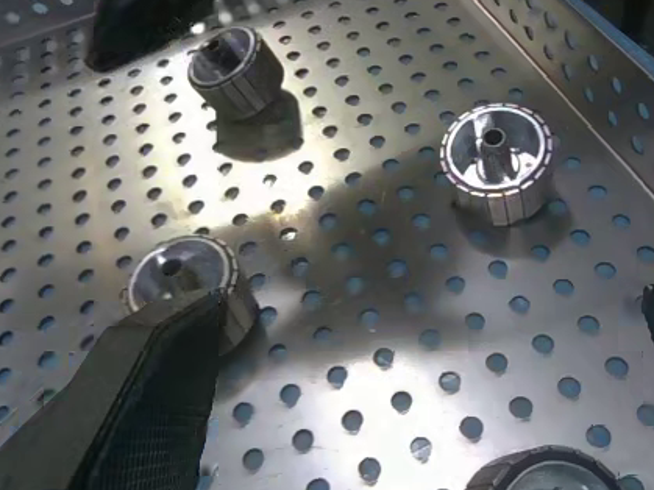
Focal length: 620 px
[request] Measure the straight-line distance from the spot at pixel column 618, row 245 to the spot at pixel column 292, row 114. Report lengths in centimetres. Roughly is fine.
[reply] About 14 cm apart.
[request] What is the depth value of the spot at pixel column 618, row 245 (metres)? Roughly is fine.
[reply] 0.18 m.
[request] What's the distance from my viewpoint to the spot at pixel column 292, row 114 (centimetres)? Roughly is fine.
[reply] It's 26 cm away.
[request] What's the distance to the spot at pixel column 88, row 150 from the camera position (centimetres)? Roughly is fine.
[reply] Close to 27 cm.
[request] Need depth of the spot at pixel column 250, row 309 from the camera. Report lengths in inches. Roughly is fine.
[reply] Roughly 8 in.
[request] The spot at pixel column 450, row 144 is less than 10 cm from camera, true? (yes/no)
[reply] no
